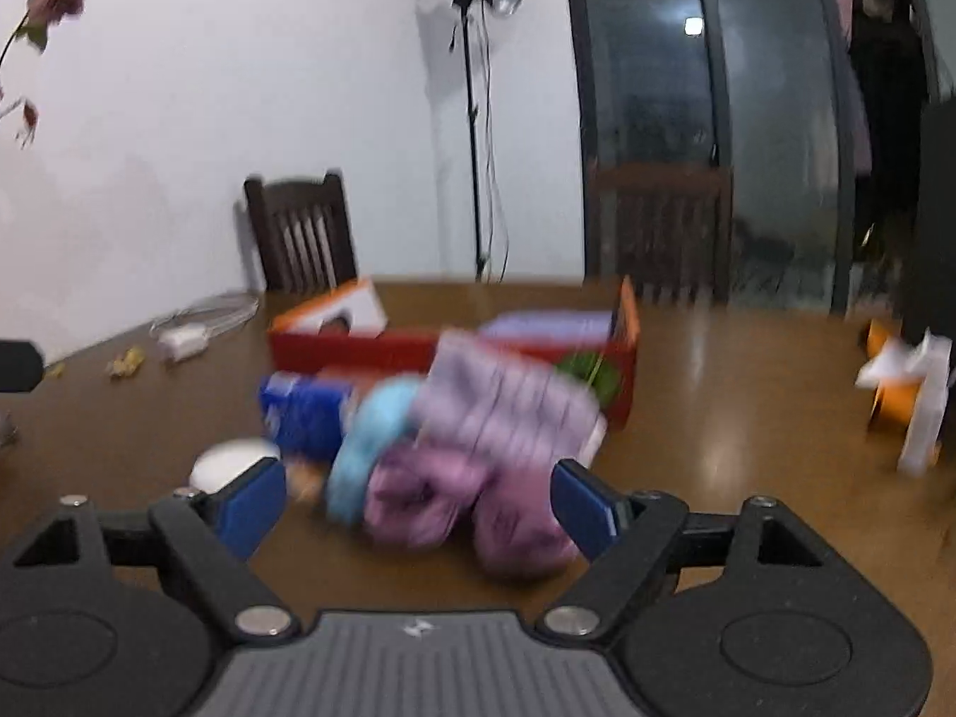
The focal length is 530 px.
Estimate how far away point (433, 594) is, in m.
0.248
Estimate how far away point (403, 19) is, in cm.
173.7
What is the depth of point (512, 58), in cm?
185.9
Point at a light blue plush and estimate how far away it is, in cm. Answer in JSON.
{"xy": [381, 415], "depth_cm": 30.1}
